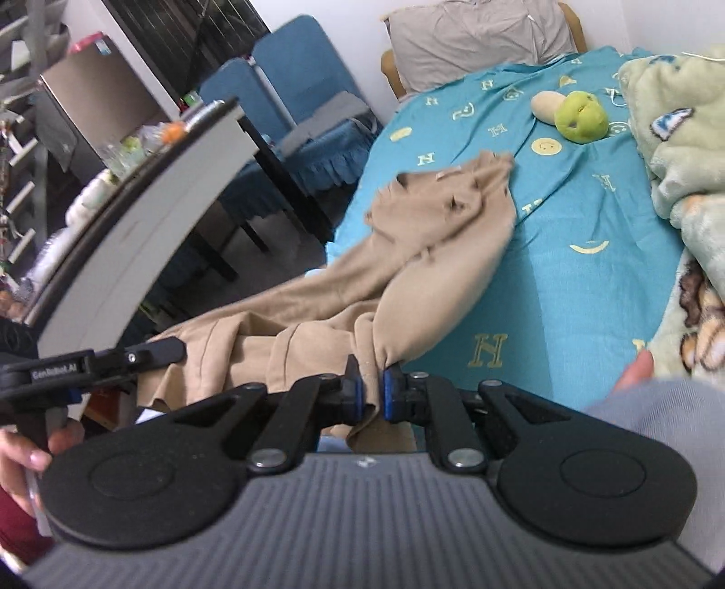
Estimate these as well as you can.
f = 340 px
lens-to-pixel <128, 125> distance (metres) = 1.5
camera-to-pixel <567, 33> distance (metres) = 0.8
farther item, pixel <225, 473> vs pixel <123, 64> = pixel <123, 64>
